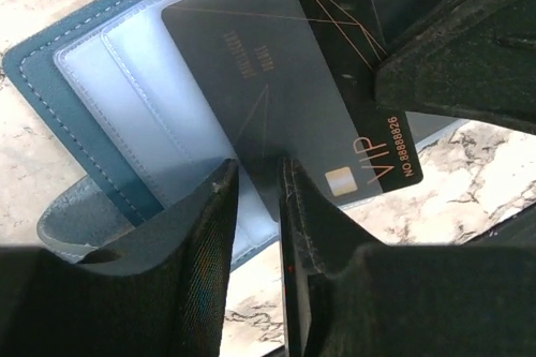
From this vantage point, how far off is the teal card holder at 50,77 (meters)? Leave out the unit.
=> 0.124
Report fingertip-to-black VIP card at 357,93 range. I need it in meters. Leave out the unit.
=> 0.040
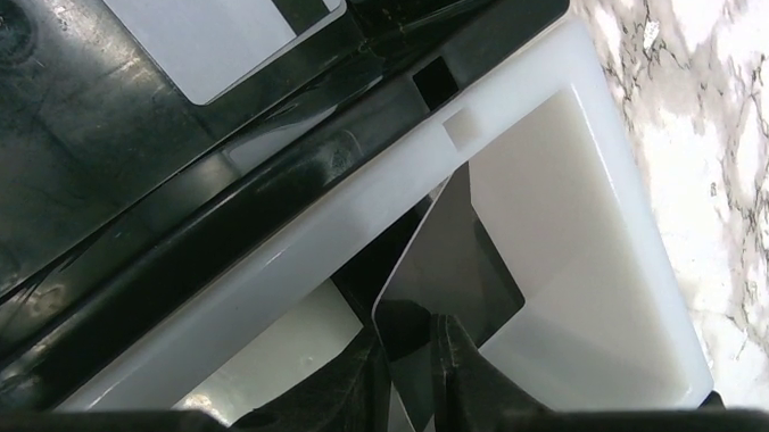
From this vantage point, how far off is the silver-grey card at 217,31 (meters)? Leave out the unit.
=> 0.134
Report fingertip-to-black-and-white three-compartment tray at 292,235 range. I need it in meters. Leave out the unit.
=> 0.074
